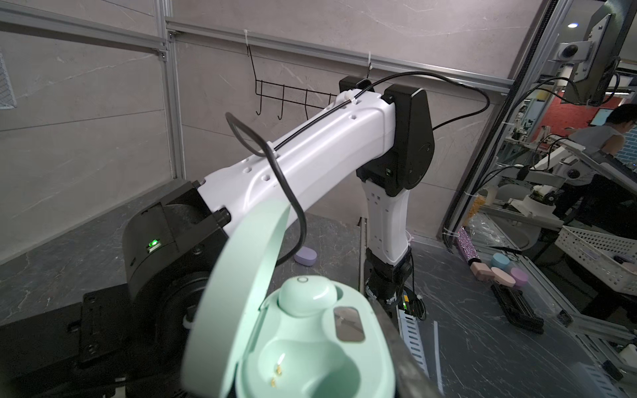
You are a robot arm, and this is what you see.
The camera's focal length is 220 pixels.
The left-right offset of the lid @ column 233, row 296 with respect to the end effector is 1 inch to the left.
